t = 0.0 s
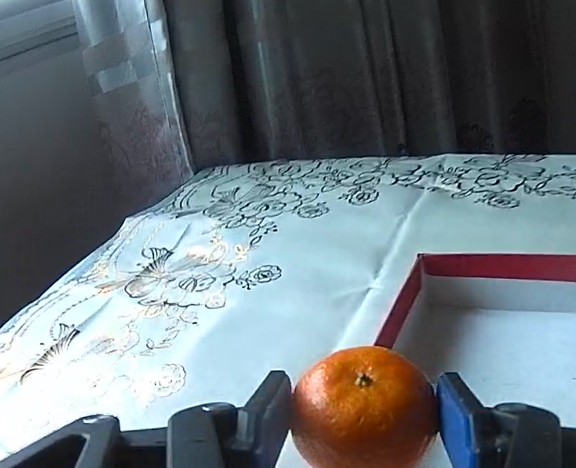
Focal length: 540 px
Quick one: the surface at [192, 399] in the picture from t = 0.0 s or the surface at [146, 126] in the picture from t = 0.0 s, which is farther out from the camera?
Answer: surface at [146, 126] in the picture from t = 0.0 s
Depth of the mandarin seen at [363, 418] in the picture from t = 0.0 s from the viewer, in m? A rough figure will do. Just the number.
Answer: 0.12
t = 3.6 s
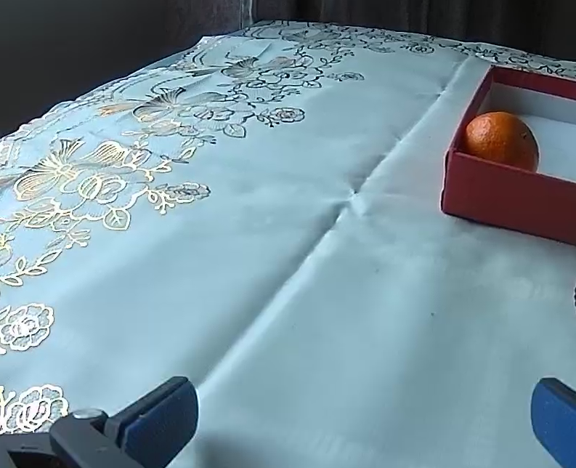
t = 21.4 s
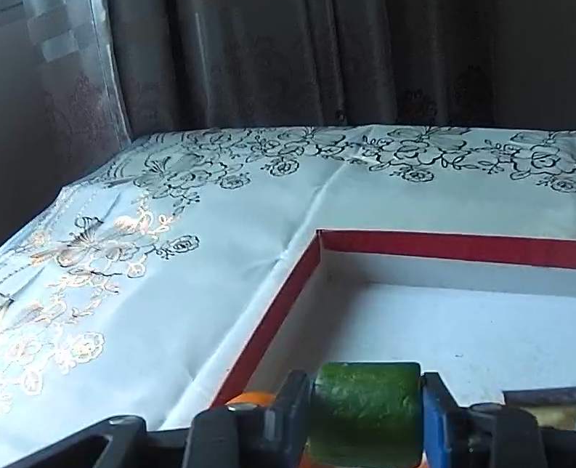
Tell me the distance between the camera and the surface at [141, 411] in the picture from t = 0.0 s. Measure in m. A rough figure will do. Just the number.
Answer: 0.28
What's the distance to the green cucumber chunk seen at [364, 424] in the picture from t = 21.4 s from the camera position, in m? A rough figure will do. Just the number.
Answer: 0.12
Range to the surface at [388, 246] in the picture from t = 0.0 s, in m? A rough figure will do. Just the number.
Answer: 0.38
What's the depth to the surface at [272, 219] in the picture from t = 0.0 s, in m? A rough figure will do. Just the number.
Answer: 0.46
